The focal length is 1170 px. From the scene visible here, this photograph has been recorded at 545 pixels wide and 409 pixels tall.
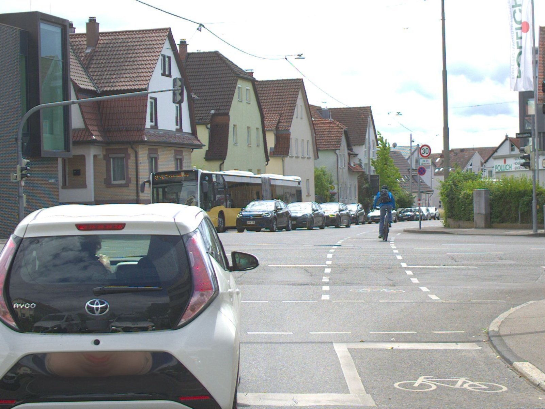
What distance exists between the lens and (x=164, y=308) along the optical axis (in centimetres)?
649

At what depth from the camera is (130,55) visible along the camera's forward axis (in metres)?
63.4

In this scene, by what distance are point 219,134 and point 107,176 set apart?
13959 millimetres

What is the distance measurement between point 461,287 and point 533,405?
37.1 ft

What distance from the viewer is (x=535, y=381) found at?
9.76 m

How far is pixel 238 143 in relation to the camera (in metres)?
74.2

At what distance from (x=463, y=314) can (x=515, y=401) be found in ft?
21.3

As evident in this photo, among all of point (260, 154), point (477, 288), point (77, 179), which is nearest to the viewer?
point (477, 288)

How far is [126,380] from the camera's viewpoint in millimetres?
6396

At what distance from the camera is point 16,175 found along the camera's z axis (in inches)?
1899

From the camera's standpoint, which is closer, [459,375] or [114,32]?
[459,375]

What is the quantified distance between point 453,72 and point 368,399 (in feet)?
159

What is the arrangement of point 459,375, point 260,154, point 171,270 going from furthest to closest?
point 260,154, point 459,375, point 171,270

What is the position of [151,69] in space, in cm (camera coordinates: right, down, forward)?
(-646, -714, 6207)

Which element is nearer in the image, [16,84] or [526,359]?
[526,359]

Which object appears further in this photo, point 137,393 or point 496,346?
point 496,346

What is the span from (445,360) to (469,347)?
0.92m

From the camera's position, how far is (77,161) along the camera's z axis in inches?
2430

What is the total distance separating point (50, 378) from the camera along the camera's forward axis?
20.6ft

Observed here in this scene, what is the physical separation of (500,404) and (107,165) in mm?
53799

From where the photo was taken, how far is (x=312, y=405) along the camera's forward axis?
8.57 meters

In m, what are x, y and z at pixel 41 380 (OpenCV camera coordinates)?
(-1.26, 0.96, 6.39)

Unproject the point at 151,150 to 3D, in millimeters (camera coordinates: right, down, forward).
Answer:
(-6296, -2819, 60868)
